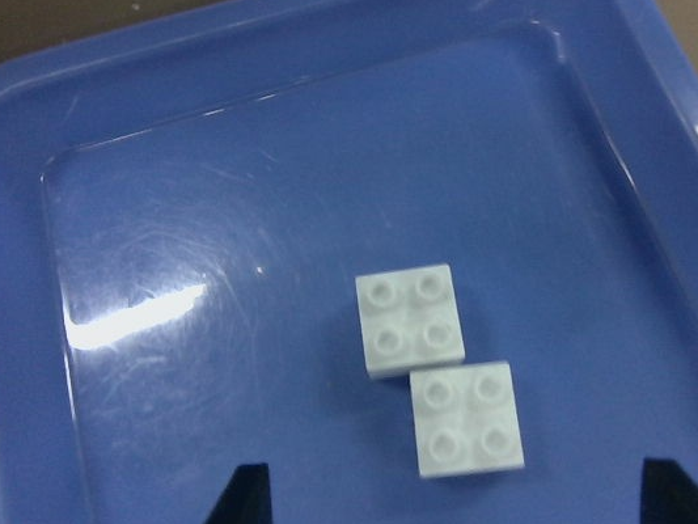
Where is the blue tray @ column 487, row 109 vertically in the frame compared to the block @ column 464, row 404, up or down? up
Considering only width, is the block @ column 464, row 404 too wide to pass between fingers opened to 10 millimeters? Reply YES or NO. YES
